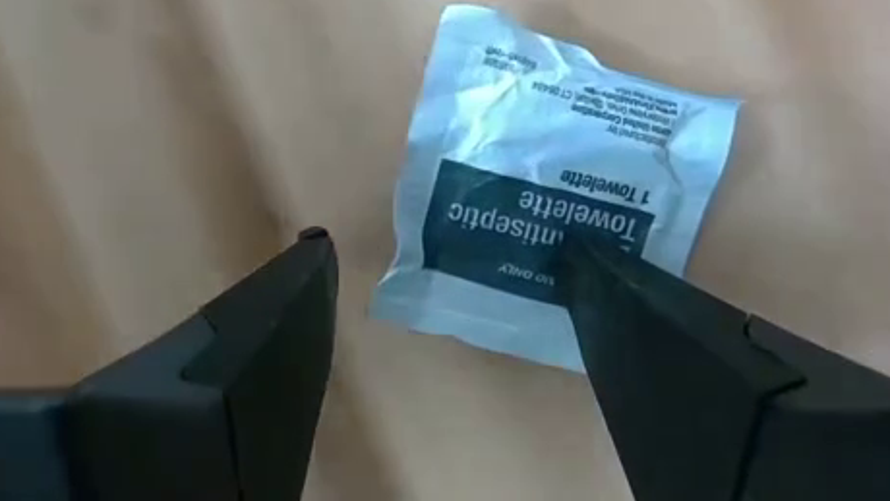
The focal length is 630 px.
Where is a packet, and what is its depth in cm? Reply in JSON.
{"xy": [560, 146], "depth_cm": 9.4}
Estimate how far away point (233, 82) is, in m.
0.098
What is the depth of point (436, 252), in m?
0.097
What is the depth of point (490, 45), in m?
0.093
